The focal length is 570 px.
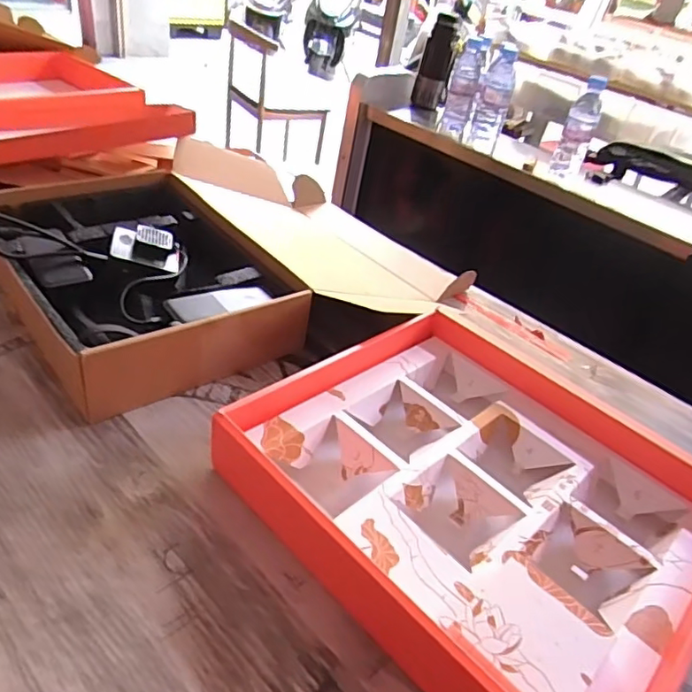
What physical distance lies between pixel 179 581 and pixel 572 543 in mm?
332

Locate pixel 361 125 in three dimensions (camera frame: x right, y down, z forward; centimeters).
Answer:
(3.8, -53.7, 138.2)

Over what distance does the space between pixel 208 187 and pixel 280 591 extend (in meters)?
0.773

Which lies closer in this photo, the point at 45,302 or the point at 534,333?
the point at 45,302

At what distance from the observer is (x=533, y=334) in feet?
2.681

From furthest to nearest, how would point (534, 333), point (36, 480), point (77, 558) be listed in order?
point (534, 333) → point (36, 480) → point (77, 558)

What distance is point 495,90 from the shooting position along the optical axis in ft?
3.948

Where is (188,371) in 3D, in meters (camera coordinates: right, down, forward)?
(-0.164, 0.026, 0.594)

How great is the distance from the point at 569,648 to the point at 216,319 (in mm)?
413

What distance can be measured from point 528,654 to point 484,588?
4.9 centimetres

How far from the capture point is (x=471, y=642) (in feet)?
1.241

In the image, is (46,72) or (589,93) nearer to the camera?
(589,93)

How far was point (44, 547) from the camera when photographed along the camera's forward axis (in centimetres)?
44.0

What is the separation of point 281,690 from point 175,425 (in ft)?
0.874

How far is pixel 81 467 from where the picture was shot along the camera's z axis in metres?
0.504

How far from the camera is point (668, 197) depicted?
46.64 inches

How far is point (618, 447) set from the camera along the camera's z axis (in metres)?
0.578

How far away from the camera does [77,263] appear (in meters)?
0.665

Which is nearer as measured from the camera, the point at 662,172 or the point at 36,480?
the point at 36,480

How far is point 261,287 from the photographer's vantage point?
2.235 ft

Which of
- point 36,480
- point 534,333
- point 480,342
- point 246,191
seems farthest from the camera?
point 246,191

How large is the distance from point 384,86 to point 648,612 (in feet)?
4.092

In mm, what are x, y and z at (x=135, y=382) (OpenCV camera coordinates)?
(-204, 36, 552)
